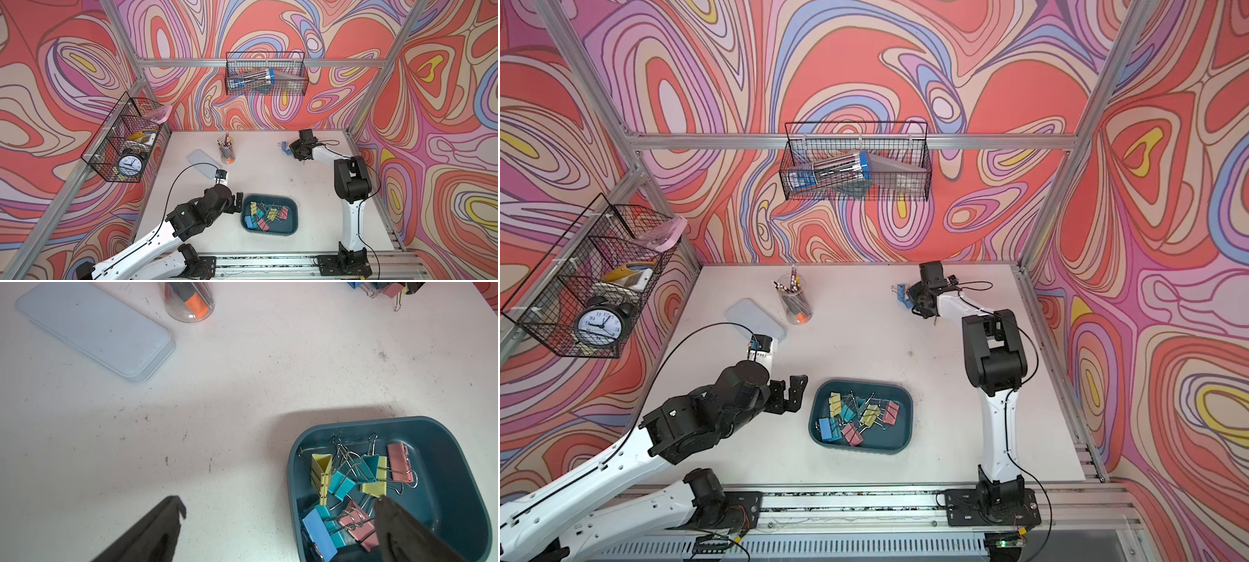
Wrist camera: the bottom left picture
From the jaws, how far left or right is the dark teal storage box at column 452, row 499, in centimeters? Right 24.6 centimeters
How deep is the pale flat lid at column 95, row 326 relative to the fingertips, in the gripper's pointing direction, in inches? 9.3 inches
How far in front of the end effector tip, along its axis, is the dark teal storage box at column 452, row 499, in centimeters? 13.1 centimeters
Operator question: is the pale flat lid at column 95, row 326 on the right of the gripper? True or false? False
